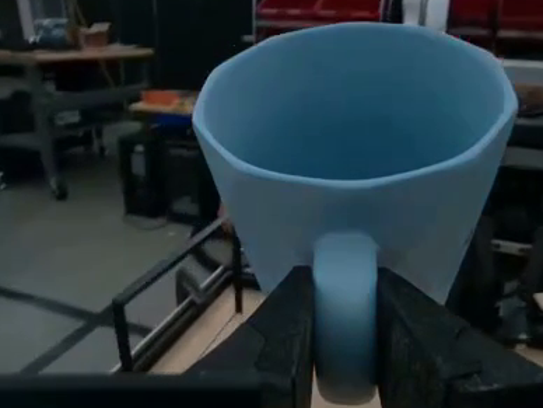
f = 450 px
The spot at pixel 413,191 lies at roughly 10.1 centimeters from the camera.
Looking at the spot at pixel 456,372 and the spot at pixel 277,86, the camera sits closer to the spot at pixel 456,372.
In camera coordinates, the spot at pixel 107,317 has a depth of 209.9 centimeters.
